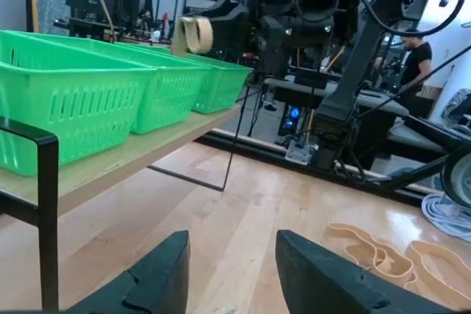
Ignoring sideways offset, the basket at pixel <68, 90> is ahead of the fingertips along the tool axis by 6.8 cm.
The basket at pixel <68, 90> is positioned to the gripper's left.
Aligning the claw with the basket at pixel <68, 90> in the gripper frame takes 7.7 cm left and 4.4 cm up.
